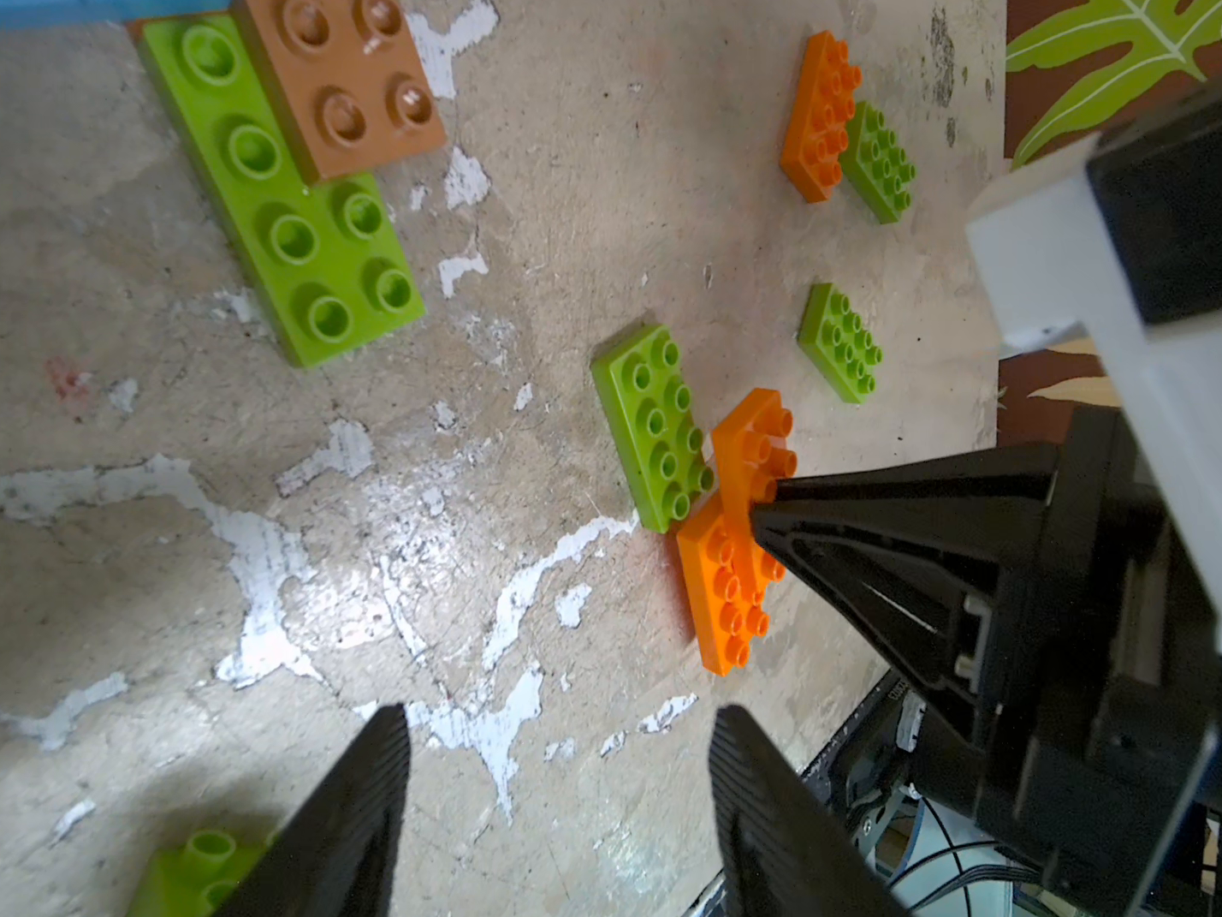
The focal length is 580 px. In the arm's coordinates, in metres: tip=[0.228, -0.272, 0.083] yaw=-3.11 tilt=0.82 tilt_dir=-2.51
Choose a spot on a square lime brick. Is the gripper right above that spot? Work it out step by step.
Square lime brick: pixel (314, 236)
Spot straight below the gripper: (384, 613)
Offset right in the image ≈ -0.021 m
Offset up in the image ≈ 0.084 m
Image right, in the arm's axes = (cos(yaw), sin(yaw)) = (cos(-3.11), sin(-3.11)) = (-1.000, -0.032)
Image up, in the arm's axes = (-sin(yaw), cos(yaw)) = (0.032, -1.000)
Move = offset right · image right + offset up · image up = -0.021 · (-1.000, -0.032) + 0.084 · (0.032, -1.000) = (0.024, -0.083) m
Goal = tip + move = (0.228, -0.272) + (0.024, -0.083) = (0.252, -0.355) m
Distance to move = √(0.024² + (-0.083)²) = 0.086 m
Lined up (within 0.02 m)? 0.086 ≥ 0.02, so no
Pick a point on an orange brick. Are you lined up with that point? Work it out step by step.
Orange brick: pixel (816, 136)
Spot straight below the gripper: (384, 613)
Offset right in the image ≈ 0.199 m
Offset up in the image ≈ 0.159 m
Image right, in the arm's axes = (cos(yaw), sin(yaw)) = (cos(-3.11), sin(-3.11)) = (-1.000, -0.032)
Image up, in the arm's axes = (-sin(yaw), cos(yaw)) = (0.032, -1.000)
Move = offset right · image right + offset up · image up = 0.199 · (-1.000, -0.032) + 0.159 · (0.032, -1.000) = (-0.194, -0.165) m
Goal = tip + move = (0.228, -0.272) + (-0.194, -0.165) = (0.034, -0.437) m
Distance to move = √((-0.194)² + (-0.165)²) = 0.255 m
Lined up (within 0.02 m)? 0.255 ≥ 0.02, so no
